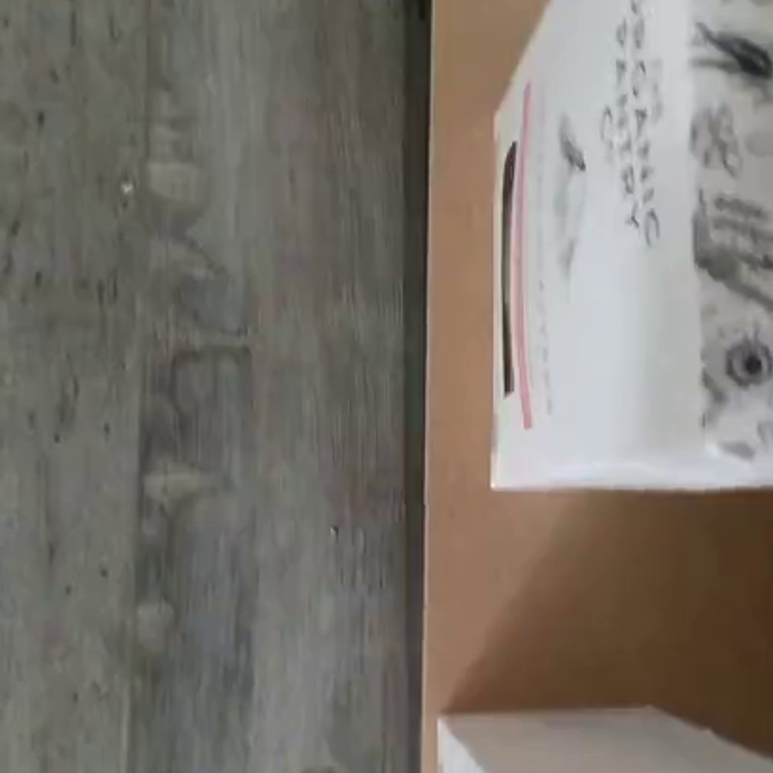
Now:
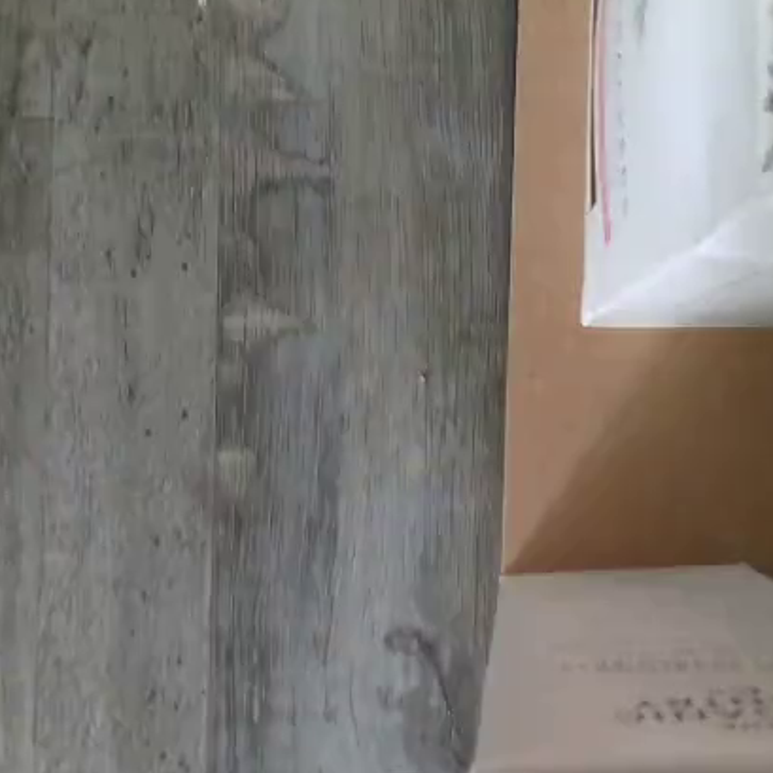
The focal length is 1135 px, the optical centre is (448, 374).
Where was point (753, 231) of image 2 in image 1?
[685, 460]
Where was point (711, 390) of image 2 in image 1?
[602, 544]
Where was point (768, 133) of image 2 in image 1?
[703, 401]
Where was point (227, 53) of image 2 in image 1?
[151, 235]
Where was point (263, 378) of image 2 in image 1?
[182, 535]
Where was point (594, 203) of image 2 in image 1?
[509, 390]
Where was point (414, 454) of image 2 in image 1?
[325, 602]
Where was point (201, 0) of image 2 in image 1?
[126, 188]
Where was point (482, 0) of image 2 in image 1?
[383, 193]
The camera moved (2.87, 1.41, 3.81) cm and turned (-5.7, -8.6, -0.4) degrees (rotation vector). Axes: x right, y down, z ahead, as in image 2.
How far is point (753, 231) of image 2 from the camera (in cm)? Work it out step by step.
Same point in image 1: (685, 460)
Lens distortion: small
Without the rotation = (685, 460) rotated by (5.7, 8.6, 0.4) degrees = (869, 350)
Parallax in y = 350 - 231 = 119 px
Pixels from centre = 350 - 374 = -24 px
Depth = (focal length * move down - pixels from centre * move ahead) / parallax = (1135 * 1.41 - (-24) * 3.81) / 119 = (1600.35 - (-91.44)) / 119 = 1691.79 / 119 = 14.2 cm
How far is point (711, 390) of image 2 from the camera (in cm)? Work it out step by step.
Same point in image 1: (602, 544)
Lens distortion: small
Without the rotation = (602, 544) rotated by (5.7, 8.6, 0.4) degrees = (777, 435)
Parallax in x = 777 - 711 = 66 px
Pixels from centre = 777 - 448 = 329 px
Depth = (focal length * move right - pixels from centre * move ahead) / parallax = (1135 * 2.87 - 329 * 3.81) / 66 = (3257.45 - 1253.49) / 66 = 2003.96 / 66 = 30.4 cm
